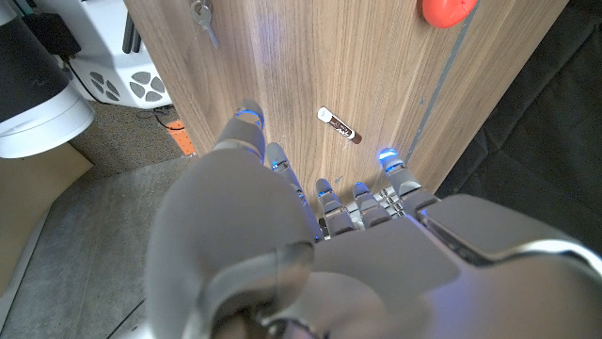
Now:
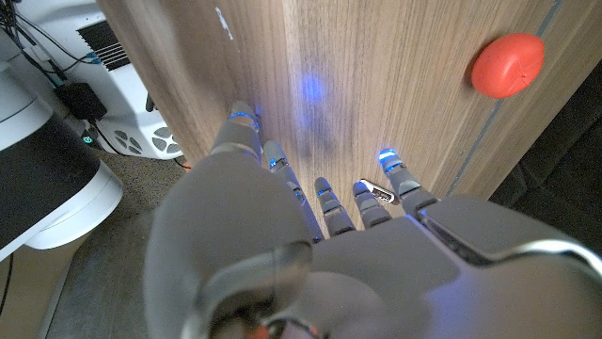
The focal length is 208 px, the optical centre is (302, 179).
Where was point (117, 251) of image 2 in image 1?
[96, 207]
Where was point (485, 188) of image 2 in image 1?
[451, 149]
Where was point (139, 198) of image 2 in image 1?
[120, 156]
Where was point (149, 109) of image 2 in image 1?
[126, 51]
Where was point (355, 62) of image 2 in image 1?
out of view
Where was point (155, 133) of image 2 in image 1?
[133, 77]
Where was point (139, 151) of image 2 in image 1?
[117, 97]
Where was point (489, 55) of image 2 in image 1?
out of view
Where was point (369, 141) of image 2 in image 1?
[326, 62]
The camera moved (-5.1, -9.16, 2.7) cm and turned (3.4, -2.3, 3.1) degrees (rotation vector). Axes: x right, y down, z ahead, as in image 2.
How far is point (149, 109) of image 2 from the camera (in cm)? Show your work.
Same point in image 1: (126, 51)
Lens distortion: small, but non-square pixels can throw off triangulation
Estimated depth ≈ 65.2 cm
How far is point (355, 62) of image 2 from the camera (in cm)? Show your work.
Same point in image 1: out of view, so can't triangulate
Estimated depth ≈ 20.0 cm
